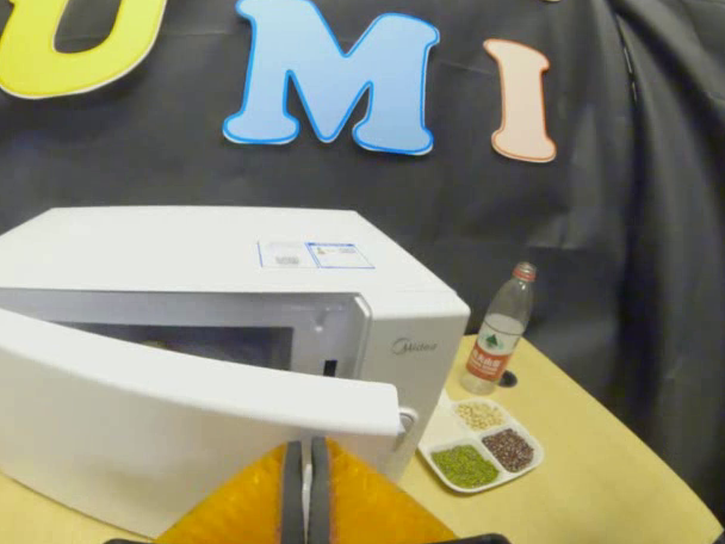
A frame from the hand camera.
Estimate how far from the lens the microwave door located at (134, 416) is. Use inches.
5.3
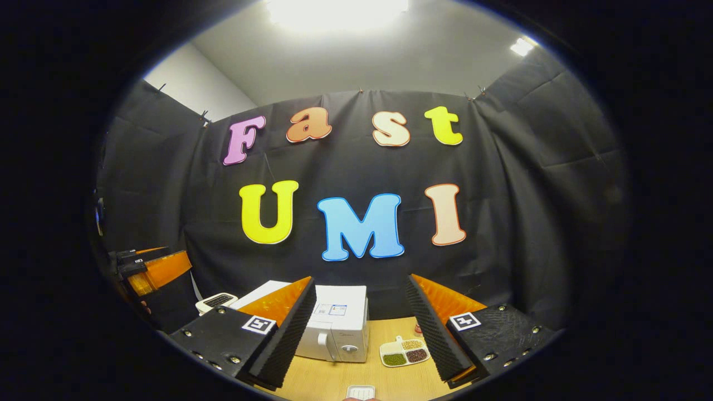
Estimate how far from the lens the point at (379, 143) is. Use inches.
29.1
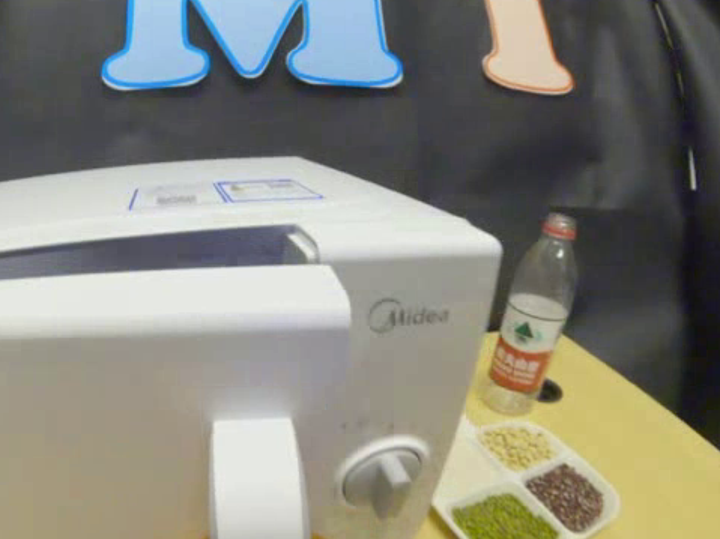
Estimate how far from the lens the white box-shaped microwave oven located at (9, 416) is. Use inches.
4.1
